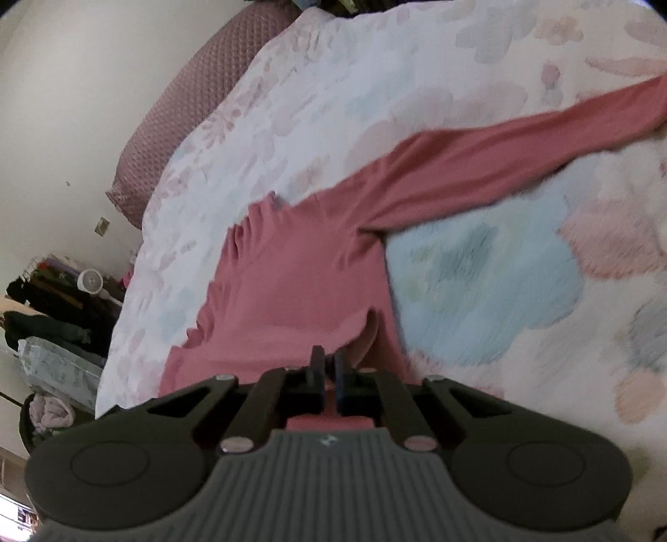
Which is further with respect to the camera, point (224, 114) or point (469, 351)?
point (224, 114)

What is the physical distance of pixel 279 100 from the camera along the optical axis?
968mm

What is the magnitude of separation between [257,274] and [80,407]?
2.23 metres

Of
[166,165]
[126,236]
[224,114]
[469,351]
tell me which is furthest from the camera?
[126,236]

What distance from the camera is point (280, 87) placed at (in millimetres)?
1097

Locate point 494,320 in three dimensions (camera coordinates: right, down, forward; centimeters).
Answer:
(9.3, 2.3, 16.2)

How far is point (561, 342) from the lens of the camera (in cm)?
12.5

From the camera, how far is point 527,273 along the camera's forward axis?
158 millimetres

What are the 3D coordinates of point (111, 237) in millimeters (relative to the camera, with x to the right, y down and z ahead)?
(-2037, -385, 2376)

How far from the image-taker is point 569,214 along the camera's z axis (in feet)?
0.48

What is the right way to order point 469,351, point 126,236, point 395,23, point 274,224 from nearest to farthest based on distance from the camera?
point 469,351, point 274,224, point 395,23, point 126,236

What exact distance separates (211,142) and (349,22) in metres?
0.95

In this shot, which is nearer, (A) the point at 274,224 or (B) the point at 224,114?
(A) the point at 274,224

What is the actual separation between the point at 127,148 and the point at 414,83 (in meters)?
2.28

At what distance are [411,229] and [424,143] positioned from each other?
0.360 feet

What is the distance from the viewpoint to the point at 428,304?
0.677ft

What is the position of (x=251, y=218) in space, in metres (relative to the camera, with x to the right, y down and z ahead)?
(-0.133, -0.100, 0.501)

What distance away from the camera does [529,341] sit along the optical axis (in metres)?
0.14

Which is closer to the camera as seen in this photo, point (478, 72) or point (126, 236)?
point (478, 72)

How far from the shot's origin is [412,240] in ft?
0.81

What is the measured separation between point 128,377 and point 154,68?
6.861 ft

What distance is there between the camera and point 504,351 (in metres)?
0.15

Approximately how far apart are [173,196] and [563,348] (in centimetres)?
179.5
